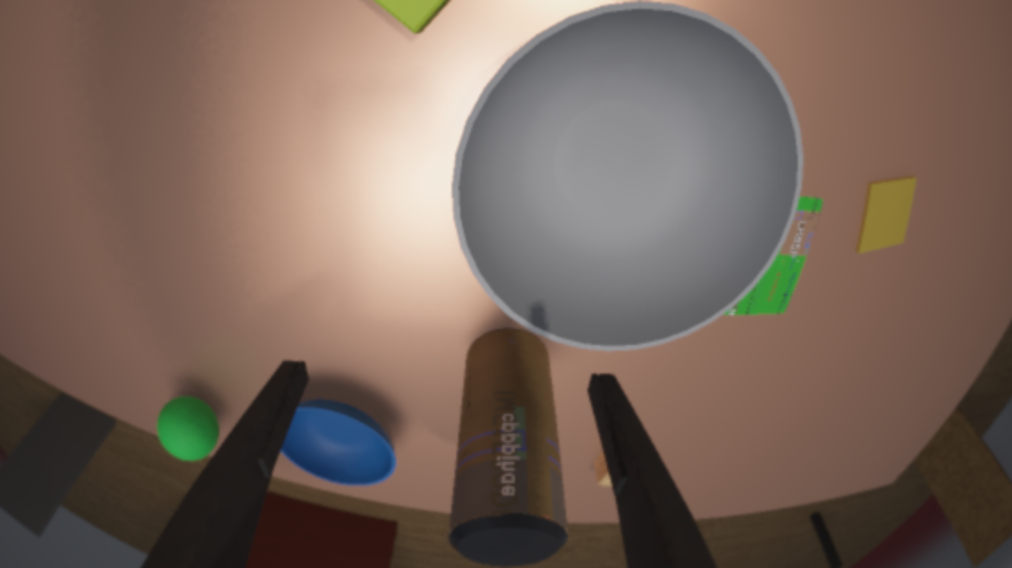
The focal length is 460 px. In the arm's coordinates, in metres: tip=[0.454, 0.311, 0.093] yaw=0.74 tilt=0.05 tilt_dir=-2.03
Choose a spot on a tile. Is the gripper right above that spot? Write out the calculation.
Tile: pixel (885, 213)
Spot straight below the gripper: (469, 216)
Offset right in the picture ≈ 0.285 m
Offset up in the picture ≈ 0.024 m
Picture right, in the arm's axes = (cos(yaw), sin(yaw)) = (cos(0.74), sin(0.74)) = (0.738, 0.674)
Picture up, in the arm's axes = (-sin(yaw), cos(yaw)) = (-0.674, 0.738)
Move = offset right * picture right + offset up * picture up = 0.285 * (0.738, 0.674) + 0.024 * (-0.674, 0.738) = (0.194, 0.210) m
Target = tip + move = (0.454, 0.311) + (0.194, 0.210) = (0.648, 0.521) m
Length of the move = sqrt(0.194^2 + 0.210^2) = 0.286 m
Lined up (within 0.02 m)? 0.286 >= 0.02, so no
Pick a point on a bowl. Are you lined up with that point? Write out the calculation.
Bowl: pixel (627, 176)
Spot straight below the gripper: (469, 216)
Offset right in the picture ≈ 0.081 m
Offset up in the picture ≈ 0.030 m
Picture right, in the arm's axes = (cos(yaw), sin(yaw)) = (cos(0.74), sin(0.74)) = (0.738, 0.674)
Picture up, in the arm's axes = (-sin(yaw), cos(yaw)) = (-0.674, 0.738)
Move = offset right * picture right + offset up * picture up = 0.081 * (0.738, 0.674) + 0.030 * (-0.674, 0.738) = (0.040, 0.077) m
Target = tip + move = (0.454, 0.311) + (0.040, 0.077) = (0.494, 0.388) m
Length of the move = sqrt(0.040^2 + 0.077^2) = 0.087 m
Lined up (within 0.02 m)? 0.087 >= 0.02, so no
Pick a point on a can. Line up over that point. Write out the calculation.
Can: pixel (508, 455)
Spot straight below the gripper: (469, 216)
Offset right in the picture ≈ 0.027 m
Offset up in the picture ≈ -0.070 m
Picture right, in the arm's axes = (cos(yaw), sin(yaw)) = (cos(0.74), sin(0.74)) = (0.738, 0.674)
Picture up, in the arm's axes = (-sin(yaw), cos(yaw)) = (-0.674, 0.738)
Move = offset right * picture right + offset up * picture up = 0.027 * (0.738, 0.674) + (-0.070) * (-0.674, 0.738) = (0.067, -0.033) m
Target = tip + move = (0.454, 0.311) + (0.067, -0.033) = (0.521, 0.278) m
Length of the move = sqrt(0.067^2 + (-0.033)^2) = 0.075 m
Lined up to begin with (within 0.02 m)? 0.075 >= 0.02, so no
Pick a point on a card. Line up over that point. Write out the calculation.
Card: pixel (784, 268)
Spot straight below the gripper: (469, 216)
Offset right in the picture ≈ 0.206 m
Offset up in the picture ≈ -0.022 m
Picture right, in the arm's axes = (cos(yaw), sin(yaw)) = (cos(0.74), sin(0.74)) = (0.738, 0.674)
Picture up, in the arm's axes = (-sin(yaw), cos(yaw)) = (-0.674, 0.738)
Move = offset right * picture right + offset up * picture up = 0.206 * (0.738, 0.674) + (-0.022) * (-0.674, 0.738) = (0.167, 0.123) m
Target = tip + move = (0.454, 0.311) + (0.167, 0.123) = (0.621, 0.434) m
Length of the move = sqrt(0.167^2 + 0.123^2) = 0.207 m
Lined up to begin with (within 0.02 m)? 0.207 >= 0.02, so no
